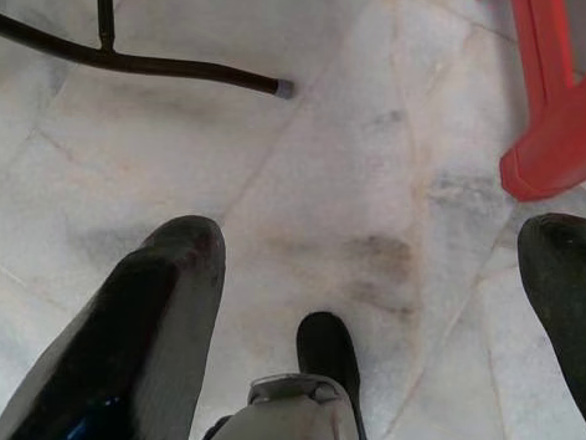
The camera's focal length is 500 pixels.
Q: between the tiled floor at pixel [317, 133] and the black table leg at pixel [106, 60] which is further from camera
A: tiled floor
Q: Guess how far pixel [57, 155] is from the lens. Report lengths in inches. Just the number.
A: 29.0
Q: How far away does pixel [132, 221] sit from the point where this was shot (inches)? Just the number.
A: 27.8
Q: Camera distance of pixel [311, 264] (inches)? Just the number.
A: 26.3
Q: what depth is pixel [268, 184] at
Report lengths in inches. Just the number.
A: 27.1
Q: how far is pixel [132, 221] from the tiled floor at pixel [317, 133] in real life
Report lengths in inches. Just the number.
A: 11.2
Q: Distance between pixel [311, 264] and pixel [268, 184] please
Report lengths in inches. Just the number.
A: 4.8
